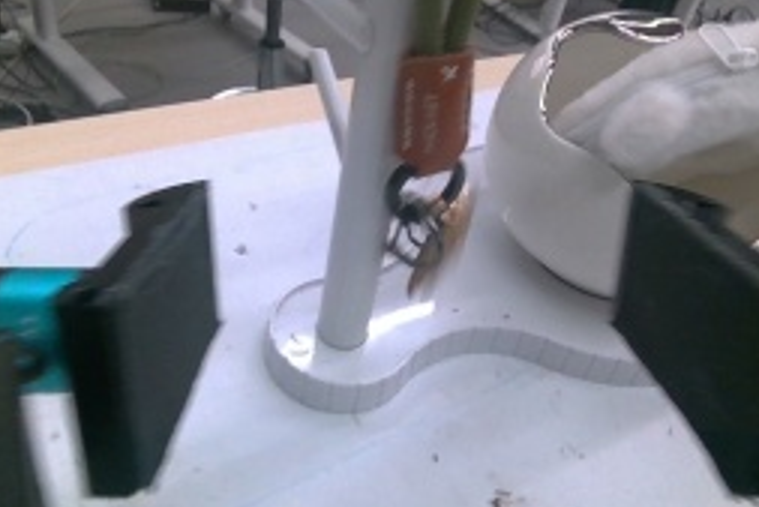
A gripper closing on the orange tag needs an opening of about 0.02 metres.
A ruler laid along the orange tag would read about 0.04 metres.
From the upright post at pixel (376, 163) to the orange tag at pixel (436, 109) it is 0.03 metres.
